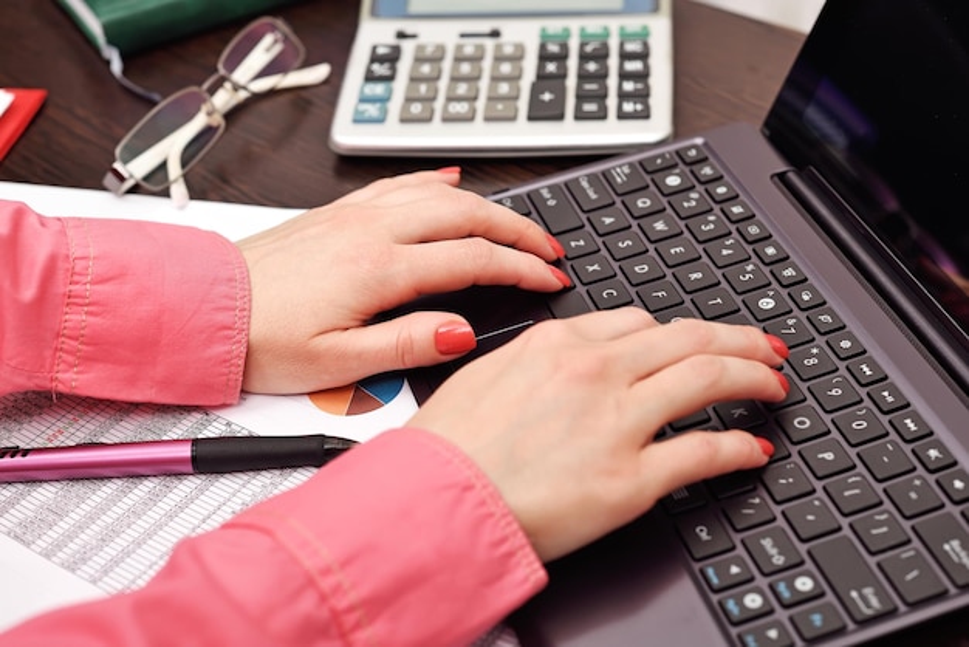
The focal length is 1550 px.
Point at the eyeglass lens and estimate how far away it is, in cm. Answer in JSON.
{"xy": [172, 135], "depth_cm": 73.6}
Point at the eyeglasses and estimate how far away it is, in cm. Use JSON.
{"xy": [208, 109], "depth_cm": 75.0}
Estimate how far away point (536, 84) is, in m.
0.72
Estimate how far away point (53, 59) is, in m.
0.79
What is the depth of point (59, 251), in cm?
62.0
